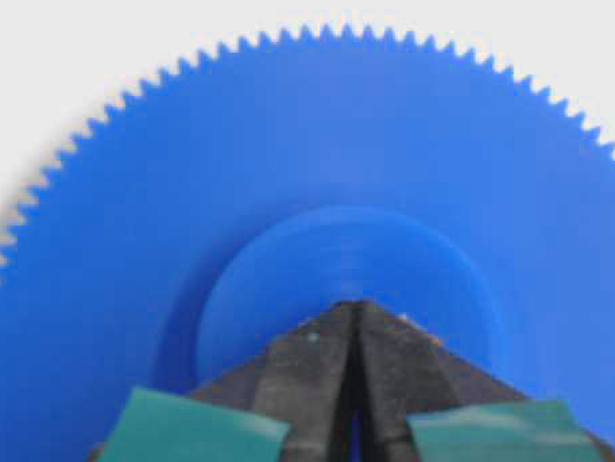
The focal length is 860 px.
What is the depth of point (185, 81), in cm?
15.1
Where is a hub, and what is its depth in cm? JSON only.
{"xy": [349, 280], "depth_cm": 15.4}
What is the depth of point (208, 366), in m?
0.154
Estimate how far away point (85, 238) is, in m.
0.149
